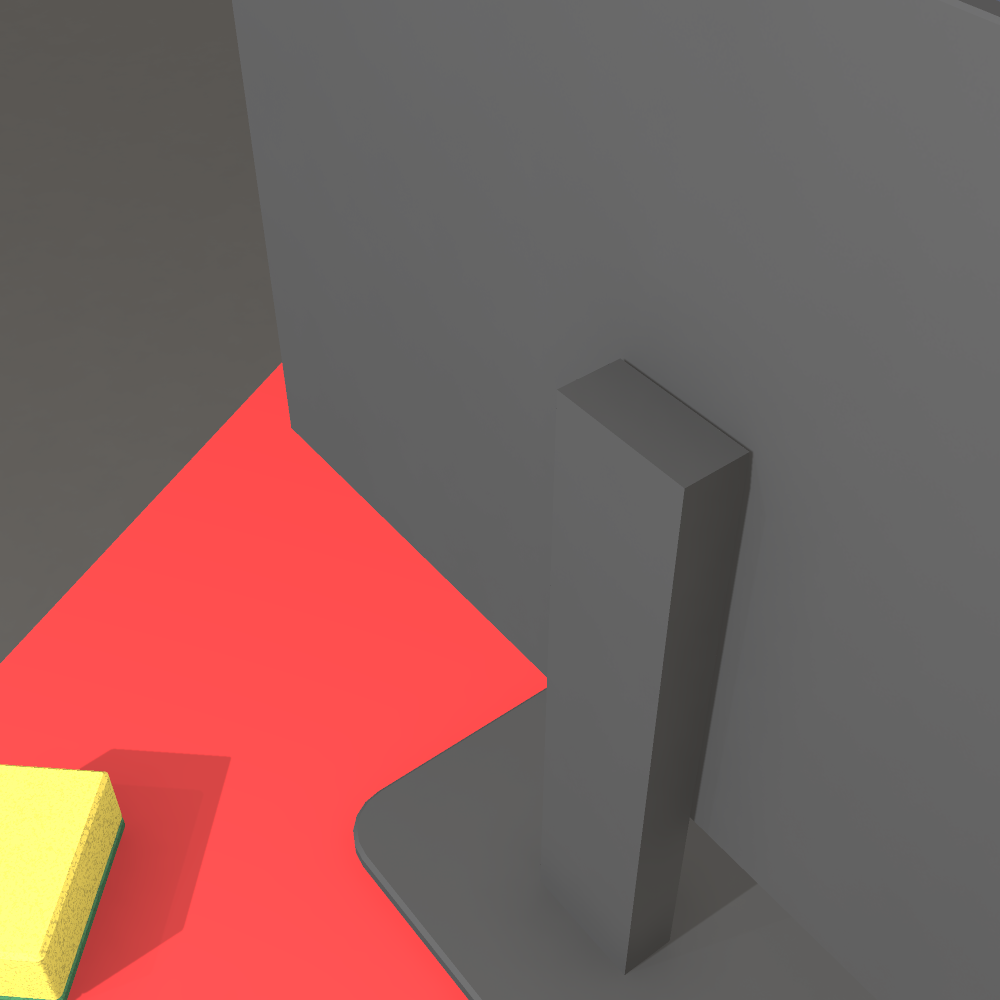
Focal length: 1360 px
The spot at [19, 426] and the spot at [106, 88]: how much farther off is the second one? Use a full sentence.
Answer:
The front-to-back separation from the spot at [19, 426] back to the spot at [106, 88] is 807 mm.
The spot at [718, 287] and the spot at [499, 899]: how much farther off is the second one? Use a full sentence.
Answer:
The front-to-back separation from the spot at [718, 287] back to the spot at [499, 899] is 215 mm.
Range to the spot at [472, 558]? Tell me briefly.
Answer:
The spot at [472, 558] sits 566 mm from the camera.
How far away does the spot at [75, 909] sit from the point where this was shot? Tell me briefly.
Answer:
The scene depth at the spot at [75, 909] is 560 mm.
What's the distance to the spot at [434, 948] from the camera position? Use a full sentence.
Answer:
From the viewpoint of this photo, the spot at [434, 948] is 565 mm away.
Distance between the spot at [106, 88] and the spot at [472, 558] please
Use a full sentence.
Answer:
The spot at [106, 88] and the spot at [472, 558] are 2572 mm apart.
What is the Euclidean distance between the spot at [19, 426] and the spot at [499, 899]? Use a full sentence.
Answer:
Between the spot at [19, 426] and the spot at [499, 899], the distance is 1646 mm.
